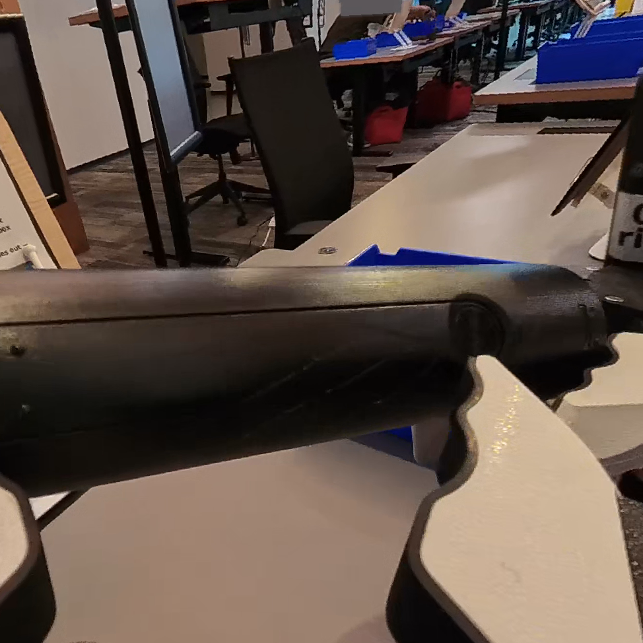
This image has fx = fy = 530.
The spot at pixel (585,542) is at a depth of 8.0 cm.
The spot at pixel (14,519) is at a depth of 6.7 cm.
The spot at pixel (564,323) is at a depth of 16.0 cm.
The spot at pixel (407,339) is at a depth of 13.0 cm.
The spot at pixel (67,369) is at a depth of 8.8 cm.
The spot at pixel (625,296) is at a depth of 22.2 cm.
